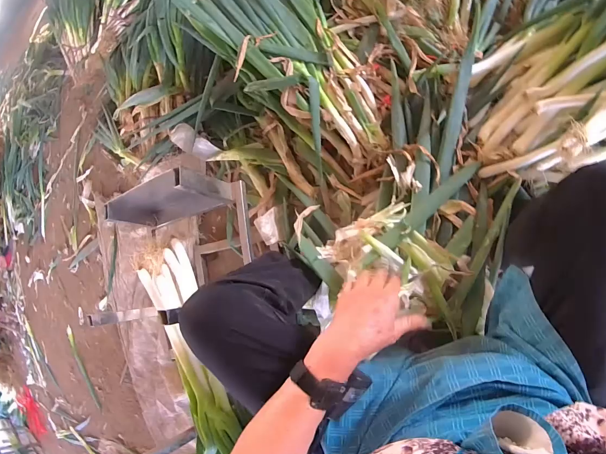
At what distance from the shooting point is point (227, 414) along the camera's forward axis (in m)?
0.631

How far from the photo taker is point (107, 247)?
1.202m

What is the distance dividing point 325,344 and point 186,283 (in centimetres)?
50.7

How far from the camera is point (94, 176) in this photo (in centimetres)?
129.1

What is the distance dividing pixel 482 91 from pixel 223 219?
795 millimetres

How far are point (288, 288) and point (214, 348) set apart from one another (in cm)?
18.7

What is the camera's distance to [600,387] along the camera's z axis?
25.6 centimetres

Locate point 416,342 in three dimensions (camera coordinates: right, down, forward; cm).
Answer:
(21.0, 22.6, 59.2)

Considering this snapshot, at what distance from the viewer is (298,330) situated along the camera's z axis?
0.475 m

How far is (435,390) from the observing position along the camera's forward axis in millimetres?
312

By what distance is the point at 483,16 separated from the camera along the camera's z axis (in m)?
0.683

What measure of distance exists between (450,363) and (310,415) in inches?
7.04

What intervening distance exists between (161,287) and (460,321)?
0.635 m

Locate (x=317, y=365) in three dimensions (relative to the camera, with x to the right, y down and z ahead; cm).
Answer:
(1.1, 15.0, 34.3)

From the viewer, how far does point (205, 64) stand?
99.3 centimetres

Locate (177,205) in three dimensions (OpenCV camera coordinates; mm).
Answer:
(-326, -51, 822)

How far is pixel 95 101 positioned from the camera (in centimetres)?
141.0
